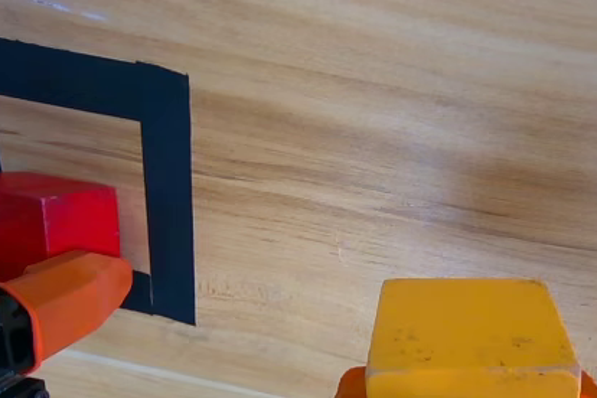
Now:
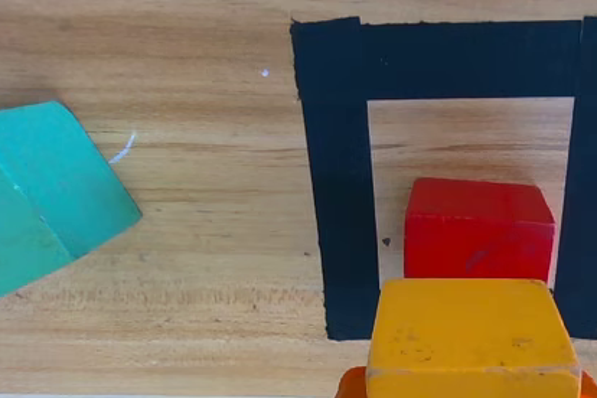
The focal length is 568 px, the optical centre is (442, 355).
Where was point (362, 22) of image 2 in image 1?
out of view
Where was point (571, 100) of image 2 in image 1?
[138, 123]
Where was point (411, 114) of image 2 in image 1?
[20, 110]
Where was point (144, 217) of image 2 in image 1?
out of view
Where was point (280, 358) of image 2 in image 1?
out of view
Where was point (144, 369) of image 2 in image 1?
out of view
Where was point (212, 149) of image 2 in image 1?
out of view
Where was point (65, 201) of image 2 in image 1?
out of view
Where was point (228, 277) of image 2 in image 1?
out of view
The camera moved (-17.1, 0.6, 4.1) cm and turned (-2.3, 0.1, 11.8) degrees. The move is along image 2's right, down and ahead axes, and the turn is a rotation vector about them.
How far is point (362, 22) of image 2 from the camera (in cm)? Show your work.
Match in image 1: out of view, so can't triangulate
Depth by eye ≈ 15.9 cm
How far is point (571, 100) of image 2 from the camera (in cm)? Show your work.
Match in image 1: (138, 123)
Lens distortion: small
Without the rotation = (138, 123) rotated by (2.3, -0.1, -11.8) degrees = (88, 165)
Shift in x = 88 − 571 = -483 px
Pixels from centre = 88 − 442 = -354 px
Depth = (focal length × move right − pixels from centre × move ahead) / shift = (568 × (-17.1) − (-354) × 4.1) / (-483) = (-9712.8 − (-1451.4)) / (-483) = -8261.4 / (-483) = 17.1 cm
